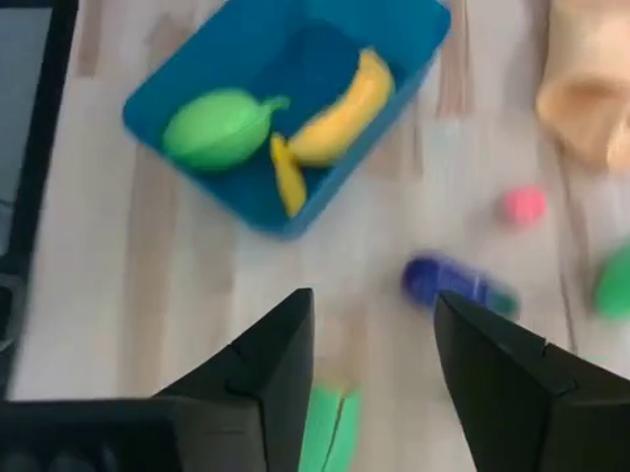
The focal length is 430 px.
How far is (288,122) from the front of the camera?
31.6cm

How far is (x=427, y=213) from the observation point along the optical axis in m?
0.29

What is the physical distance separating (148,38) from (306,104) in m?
0.14

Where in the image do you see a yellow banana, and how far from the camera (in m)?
[340,108], 0.286 m

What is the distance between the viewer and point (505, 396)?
6.9 centimetres

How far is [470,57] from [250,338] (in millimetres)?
320

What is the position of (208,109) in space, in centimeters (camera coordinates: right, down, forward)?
(-6.7, -8.0, 27.4)

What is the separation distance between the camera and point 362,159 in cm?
30.5

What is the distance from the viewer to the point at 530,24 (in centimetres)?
32.5

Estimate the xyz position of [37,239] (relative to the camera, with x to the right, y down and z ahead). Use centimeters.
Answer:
(-19.3, 0.2, 31.0)

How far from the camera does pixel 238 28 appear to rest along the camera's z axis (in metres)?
0.28

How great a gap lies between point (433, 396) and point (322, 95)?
0.739 ft

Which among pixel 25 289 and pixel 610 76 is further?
pixel 25 289

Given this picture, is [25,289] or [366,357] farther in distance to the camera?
[25,289]

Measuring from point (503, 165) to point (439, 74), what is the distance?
8.7 cm

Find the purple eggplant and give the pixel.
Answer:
[448, 283]

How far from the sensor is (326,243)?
295 mm

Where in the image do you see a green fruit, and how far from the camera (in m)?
[218,127], 0.270 m

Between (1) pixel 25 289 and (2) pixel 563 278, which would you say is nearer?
(2) pixel 563 278

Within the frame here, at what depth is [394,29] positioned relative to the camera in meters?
0.29
